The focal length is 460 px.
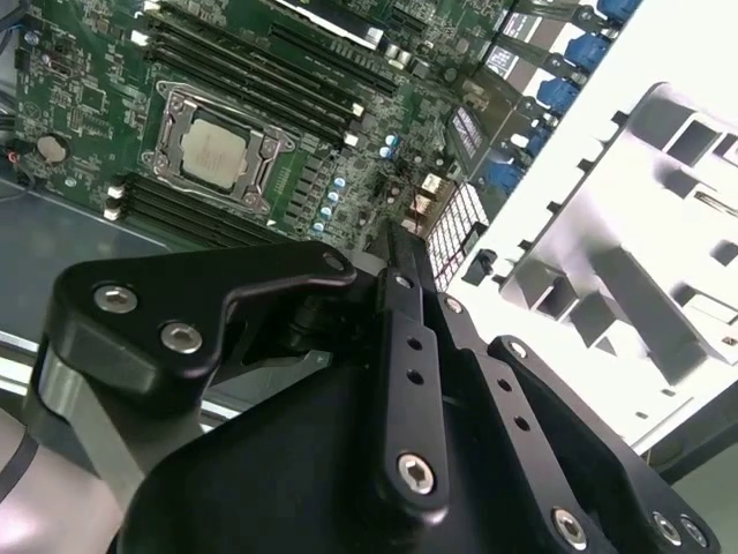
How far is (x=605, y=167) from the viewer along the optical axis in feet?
1.146

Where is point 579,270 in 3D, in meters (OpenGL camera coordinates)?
(0.186, 0.002, -0.398)

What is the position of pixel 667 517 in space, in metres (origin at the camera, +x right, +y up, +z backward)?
(0.054, -0.044, -0.081)

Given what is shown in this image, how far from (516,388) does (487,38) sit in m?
0.269

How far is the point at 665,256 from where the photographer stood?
38.6cm

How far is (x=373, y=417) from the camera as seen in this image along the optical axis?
7.3 cm

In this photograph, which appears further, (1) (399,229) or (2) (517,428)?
(1) (399,229)

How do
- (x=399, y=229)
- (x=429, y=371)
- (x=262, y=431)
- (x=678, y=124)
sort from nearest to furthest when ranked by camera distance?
(x=262, y=431) → (x=429, y=371) → (x=399, y=229) → (x=678, y=124)

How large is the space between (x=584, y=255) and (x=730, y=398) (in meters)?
1.682

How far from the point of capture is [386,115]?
322mm

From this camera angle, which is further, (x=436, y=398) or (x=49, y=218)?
(x=49, y=218)

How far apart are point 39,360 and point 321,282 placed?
0.056 meters

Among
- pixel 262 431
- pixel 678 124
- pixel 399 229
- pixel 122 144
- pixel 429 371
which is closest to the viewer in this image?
pixel 262 431

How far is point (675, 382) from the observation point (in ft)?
0.913

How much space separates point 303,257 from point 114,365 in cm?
5.1

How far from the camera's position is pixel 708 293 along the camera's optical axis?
1.321 feet

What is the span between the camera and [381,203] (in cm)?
35.8

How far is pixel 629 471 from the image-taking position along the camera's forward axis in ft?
0.290

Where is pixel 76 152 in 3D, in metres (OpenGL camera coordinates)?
(-0.221, 0.092, -0.344)

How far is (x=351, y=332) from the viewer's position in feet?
0.384

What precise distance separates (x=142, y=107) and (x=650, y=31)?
12.25 inches

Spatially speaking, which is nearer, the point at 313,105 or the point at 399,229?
the point at 399,229

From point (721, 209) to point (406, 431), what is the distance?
0.402 m
